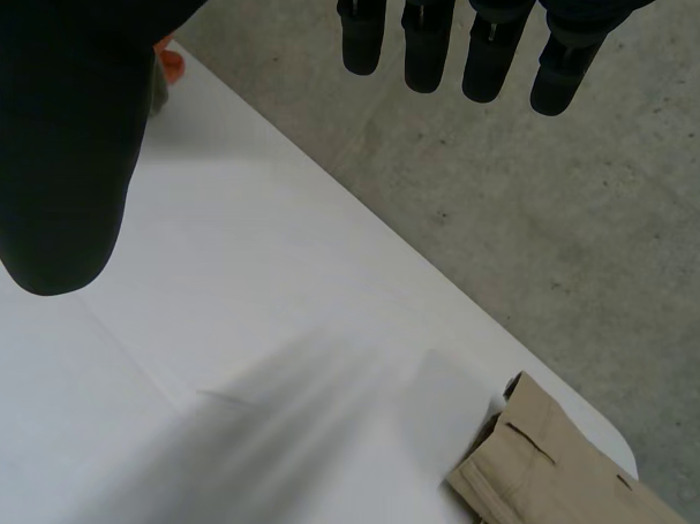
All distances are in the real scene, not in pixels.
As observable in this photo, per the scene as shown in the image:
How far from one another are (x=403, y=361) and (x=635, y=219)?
1.311ft

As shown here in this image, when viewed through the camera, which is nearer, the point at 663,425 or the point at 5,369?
the point at 5,369

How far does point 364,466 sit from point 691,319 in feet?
1.763

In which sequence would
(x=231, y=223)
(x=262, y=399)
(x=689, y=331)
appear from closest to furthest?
(x=262, y=399) < (x=231, y=223) < (x=689, y=331)

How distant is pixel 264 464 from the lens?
1.031 ft

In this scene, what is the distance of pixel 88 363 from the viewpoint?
0.297 meters

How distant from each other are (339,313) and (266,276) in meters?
0.089

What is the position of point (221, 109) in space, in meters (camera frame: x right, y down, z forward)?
(-0.217, -0.259, 0.760)

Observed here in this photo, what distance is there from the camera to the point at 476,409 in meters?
0.514

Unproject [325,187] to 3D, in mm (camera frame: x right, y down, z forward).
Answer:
(-41, -127, 767)

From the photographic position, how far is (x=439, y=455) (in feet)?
1.381

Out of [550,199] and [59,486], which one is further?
[550,199]

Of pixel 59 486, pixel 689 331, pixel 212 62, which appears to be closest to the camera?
pixel 59 486

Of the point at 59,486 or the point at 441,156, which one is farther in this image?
the point at 441,156

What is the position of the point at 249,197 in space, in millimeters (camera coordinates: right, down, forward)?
(-129, -83, 581)

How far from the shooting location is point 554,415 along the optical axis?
0.429m

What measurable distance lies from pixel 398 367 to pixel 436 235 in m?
0.333

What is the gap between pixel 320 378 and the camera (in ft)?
1.338

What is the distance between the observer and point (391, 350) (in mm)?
504

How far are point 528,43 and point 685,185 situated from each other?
285mm

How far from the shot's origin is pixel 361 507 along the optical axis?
0.333 m

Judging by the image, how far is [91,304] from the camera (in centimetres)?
33.1

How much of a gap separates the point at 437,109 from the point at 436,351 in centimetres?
38.6
